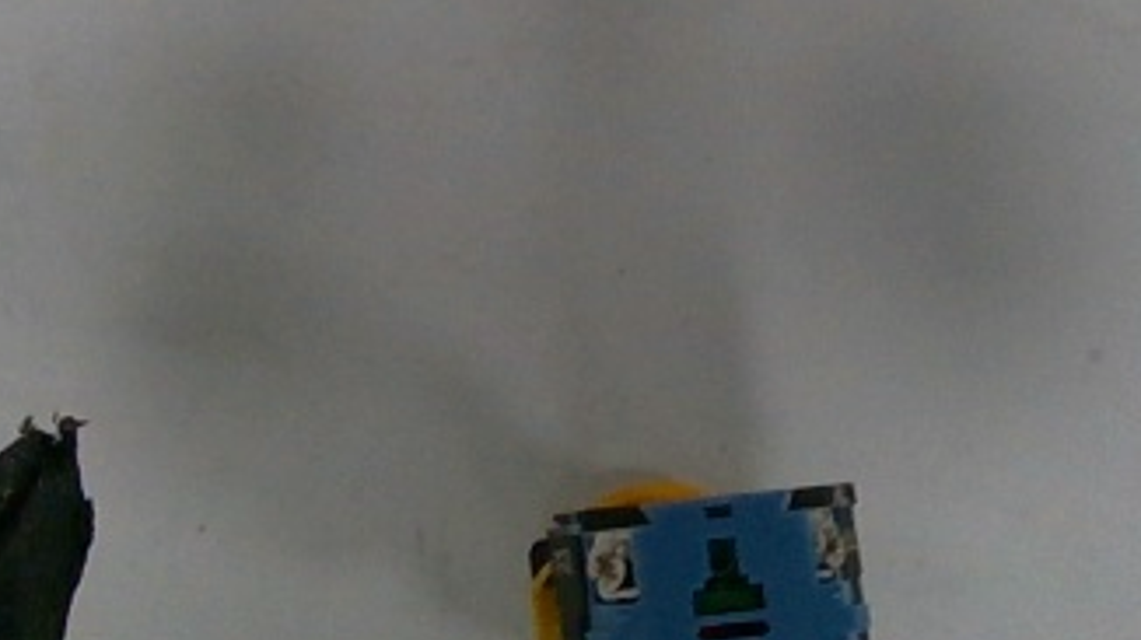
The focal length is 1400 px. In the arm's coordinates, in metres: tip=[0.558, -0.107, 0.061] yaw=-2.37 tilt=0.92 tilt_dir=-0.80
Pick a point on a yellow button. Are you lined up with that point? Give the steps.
Yellow button: at (736, 634)
Where the gripper would land, going straight down: (568, 550)
Offset right in the image ≈ 0.019 m
Offset up in the image ≈ -0.010 m
Image right, in the arm's axes = (cos(yaw), sin(yaw)) = (cos(-2.37), sin(-2.37)) = (-0.717, -0.697)
Image up, in the arm's axes = (-sin(yaw), cos(yaw)) = (0.697, -0.717)
Move = offset right × image right + offset up × image up = 0.019 × (-0.717, -0.697) + (-0.010) × (0.697, -0.717) = (-0.021, -0.006) m
Goal = tip + move = (0.558, -0.107) + (-0.021, -0.006) = (0.537, -0.113) m
Distance to move = √((-0.021)² + (-0.006)²) = 0.022 m
Lined up (within 0.02 m)? 0.022 ≥ 0.02, so no
